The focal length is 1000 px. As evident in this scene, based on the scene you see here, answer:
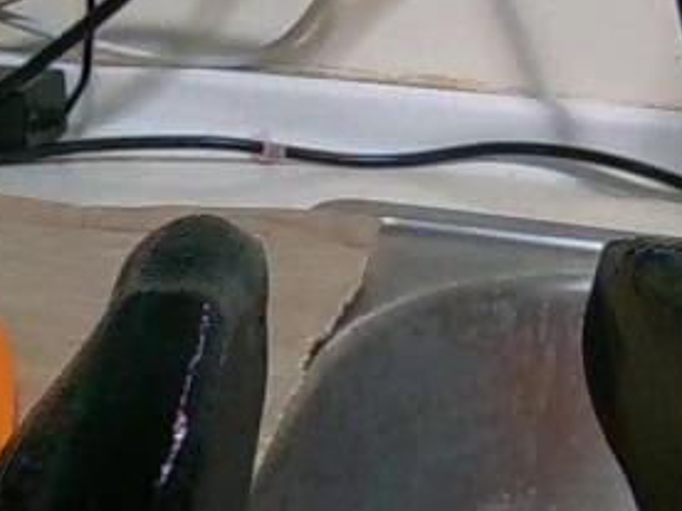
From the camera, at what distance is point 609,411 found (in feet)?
0.336

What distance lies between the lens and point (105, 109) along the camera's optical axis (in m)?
0.470

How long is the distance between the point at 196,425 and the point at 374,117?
0.395 meters

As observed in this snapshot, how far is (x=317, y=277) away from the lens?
30.4 centimetres

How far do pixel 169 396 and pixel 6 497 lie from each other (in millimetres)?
12

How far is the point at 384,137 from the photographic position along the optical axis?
45.1 centimetres

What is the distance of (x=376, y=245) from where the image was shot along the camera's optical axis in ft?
1.116

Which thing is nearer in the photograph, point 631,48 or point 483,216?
point 483,216

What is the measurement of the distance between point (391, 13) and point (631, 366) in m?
0.374

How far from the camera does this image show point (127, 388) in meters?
0.069

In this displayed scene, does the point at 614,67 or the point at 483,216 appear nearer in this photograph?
the point at 483,216

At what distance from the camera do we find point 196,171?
0.434 meters

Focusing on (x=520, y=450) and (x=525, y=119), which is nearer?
(x=520, y=450)

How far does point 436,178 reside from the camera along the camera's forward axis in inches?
17.20

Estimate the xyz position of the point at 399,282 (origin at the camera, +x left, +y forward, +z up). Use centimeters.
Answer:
(-2.0, 33.2, -0.9)

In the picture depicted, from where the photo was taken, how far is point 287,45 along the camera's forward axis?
0.460 metres

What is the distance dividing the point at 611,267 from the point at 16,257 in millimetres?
256

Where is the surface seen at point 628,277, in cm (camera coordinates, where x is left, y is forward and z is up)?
(-2.7, 9.4, -0.2)

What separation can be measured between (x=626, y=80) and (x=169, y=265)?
1.267 ft

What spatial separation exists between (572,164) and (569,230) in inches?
2.81

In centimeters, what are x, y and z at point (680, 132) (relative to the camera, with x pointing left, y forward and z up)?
(-15.0, 42.9, 5.5)
